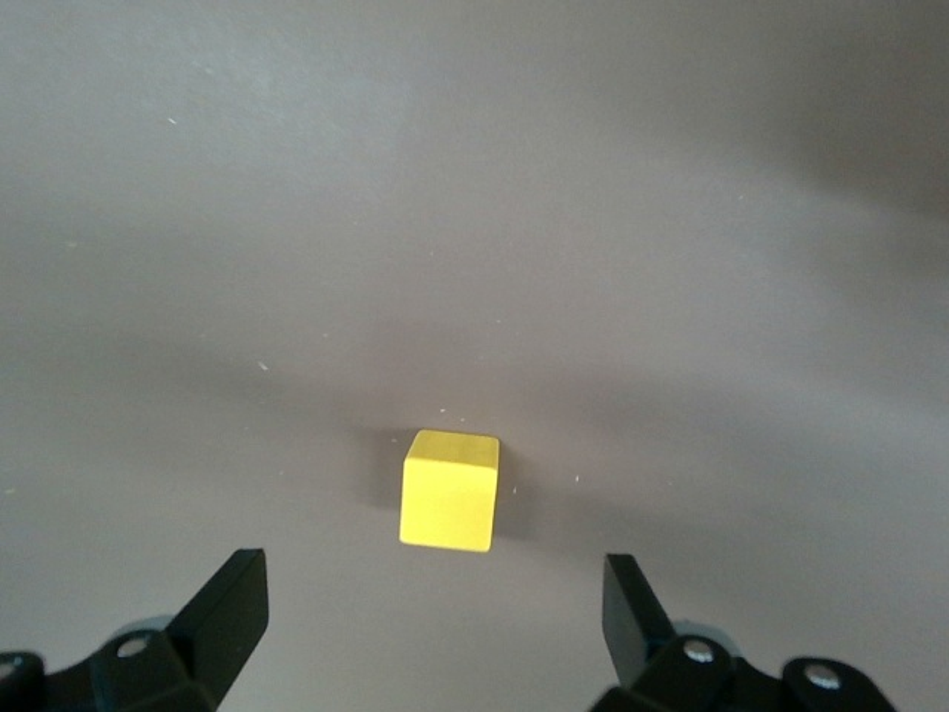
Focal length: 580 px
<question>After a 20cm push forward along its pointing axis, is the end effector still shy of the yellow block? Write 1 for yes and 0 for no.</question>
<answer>0</answer>
